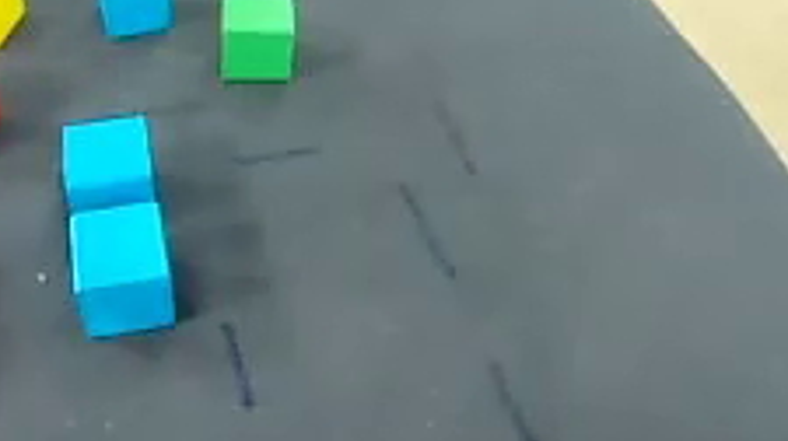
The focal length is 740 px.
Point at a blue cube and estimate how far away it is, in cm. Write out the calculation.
Position in the image: (124, 278)
Edges: (110, 207), (131, 331)
Size in the image = √((131 - 110)² + (331 - 207)²) = 126 px
Physical size ≈ 4.0 cm
Distance = focal length · physical size / size in the image = 740 · 4.0 / 126 = 23.5 cm
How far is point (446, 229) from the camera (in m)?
0.282
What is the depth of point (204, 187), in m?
0.278
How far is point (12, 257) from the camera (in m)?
0.249
